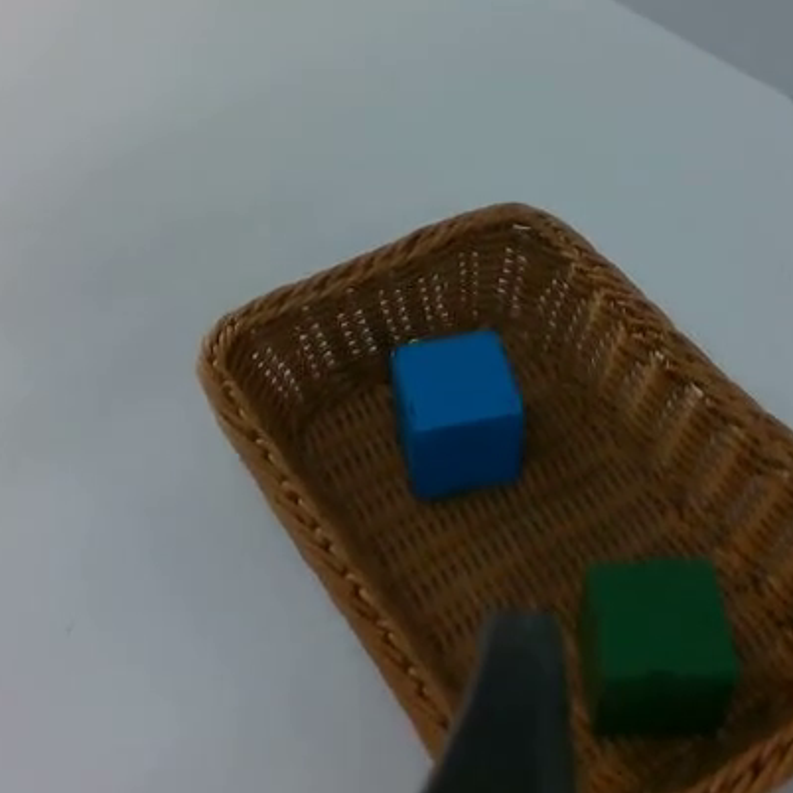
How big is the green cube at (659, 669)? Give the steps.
Physical size ≈ 6.8 cm
Endpoints: (651, 560), (664, 737)
Apparent size = √((664 − 651)² + (737 − 560)²) = 177 px
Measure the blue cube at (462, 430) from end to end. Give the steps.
Physical size ≈ 6.8 cm
Endpoints: (444, 339), (474, 488)
Apparent size = √((474 − 444)² + (488 − 339)²) = 152 px
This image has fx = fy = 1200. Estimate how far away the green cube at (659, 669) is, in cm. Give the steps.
Distance from the camera = focal length × physical size ÷ apparent size = 1200 × 6.8 ÷ 177 = 46.1 cm
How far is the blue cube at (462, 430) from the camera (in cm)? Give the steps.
Distance from the camera = focal length × physical size ÷ apparent size = 1200 × 6.8 ÷ 152 = 53.7 cm
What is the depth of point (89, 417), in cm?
58.4
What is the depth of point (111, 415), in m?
0.585
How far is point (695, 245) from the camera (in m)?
0.667
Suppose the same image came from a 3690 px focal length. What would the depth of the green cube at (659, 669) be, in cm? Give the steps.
Distance from the camera = focal length × physical size ÷ apparent size = 3690 × 6.8 ÷ 177 = 141.8 cm
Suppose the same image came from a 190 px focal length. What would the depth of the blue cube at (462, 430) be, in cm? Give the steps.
Distance from the camera = focal length × physical size ÷ apparent size = 190 × 6.8 ÷ 152 = 8.5 cm
